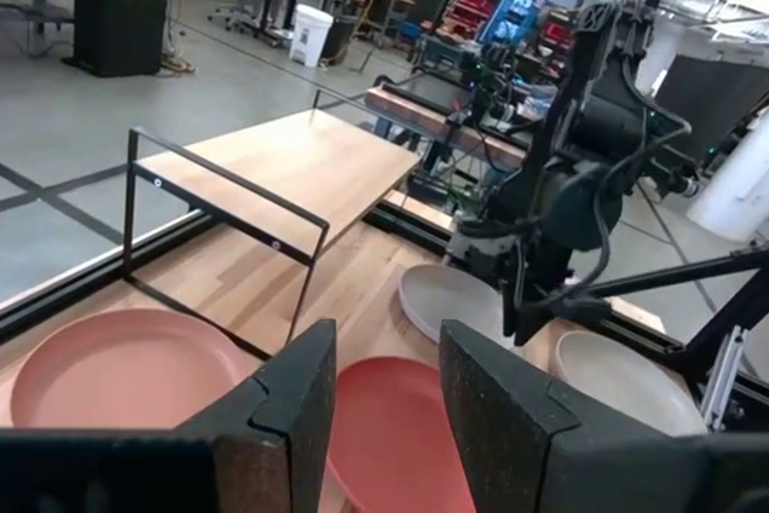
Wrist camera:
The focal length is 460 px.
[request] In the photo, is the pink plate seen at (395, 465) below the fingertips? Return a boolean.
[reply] True
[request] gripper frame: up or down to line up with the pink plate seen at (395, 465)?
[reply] down
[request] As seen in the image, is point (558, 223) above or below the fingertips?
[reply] Above
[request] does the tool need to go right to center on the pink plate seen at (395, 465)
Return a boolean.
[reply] True
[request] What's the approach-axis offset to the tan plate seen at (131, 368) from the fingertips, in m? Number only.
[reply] 0.264
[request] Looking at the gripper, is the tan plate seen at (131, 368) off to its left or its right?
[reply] left
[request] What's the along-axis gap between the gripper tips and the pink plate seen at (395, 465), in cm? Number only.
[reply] 23.1
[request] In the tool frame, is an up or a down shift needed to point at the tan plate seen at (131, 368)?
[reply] down
